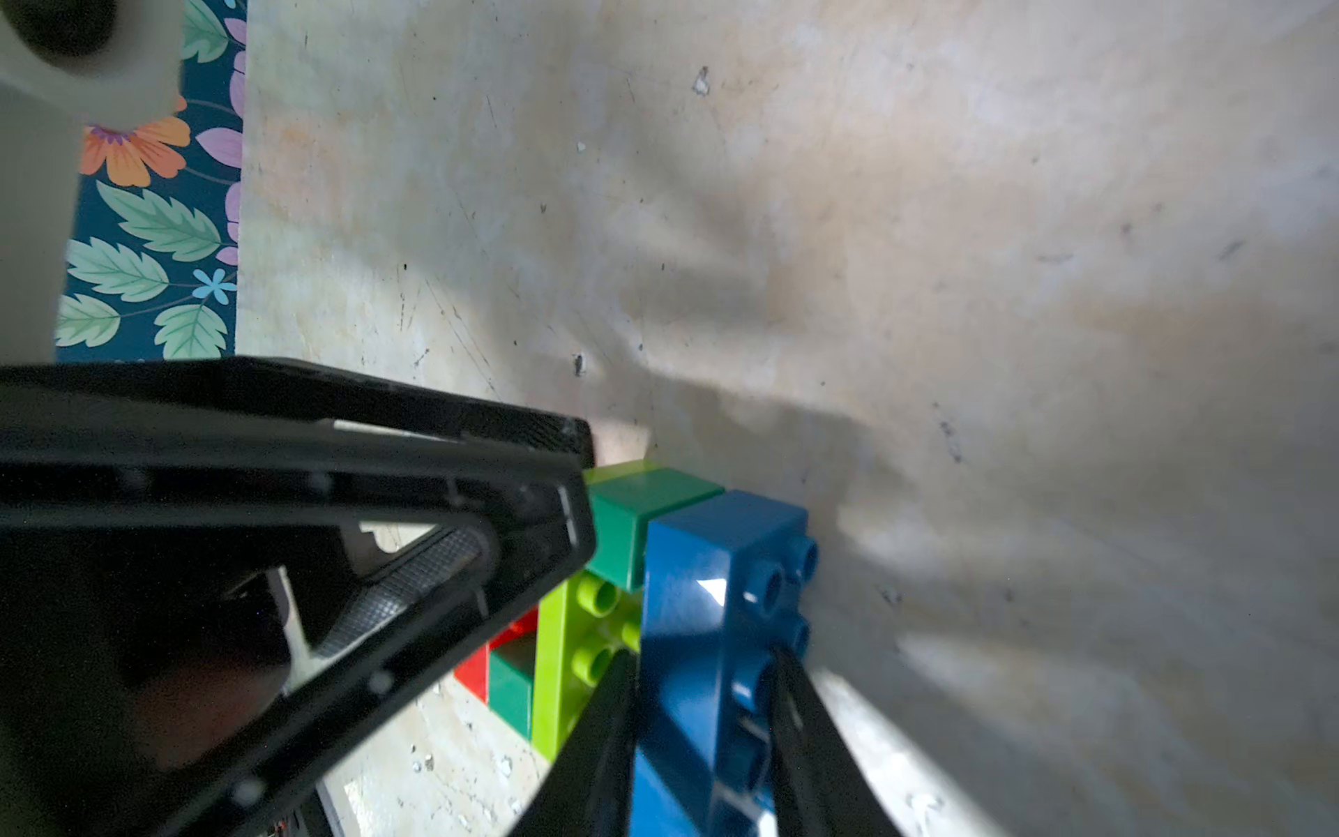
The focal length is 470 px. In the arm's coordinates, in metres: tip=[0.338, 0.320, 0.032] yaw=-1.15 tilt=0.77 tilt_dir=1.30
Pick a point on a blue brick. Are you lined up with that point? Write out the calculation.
Blue brick: at (732, 553)
Where the gripper would land if lowered straight down: (693, 674)
Offset right in the image: about 0.016 m
Offset up in the image: about 0.028 m
Image right, in the arm's axes = (cos(yaw), sin(yaw)) = (cos(-1.15), sin(-1.15)) = (0.408, -0.913)
Image up, in the arm's axes = (-sin(yaw), cos(yaw)) = (0.913, 0.408)
Move = offset right * image right + offset up * image up = 0.016 * (0.408, -0.913) + 0.028 * (0.913, 0.408) = (0.032, -0.003) m
Goal = tip + move = (0.338, 0.320) + (0.032, -0.003) = (0.370, 0.317) m
Distance to move = sqrt(0.032^2 + (-0.003)^2) = 0.032 m
Lined up (within 0.02 m)? 0.032 >= 0.02, so no
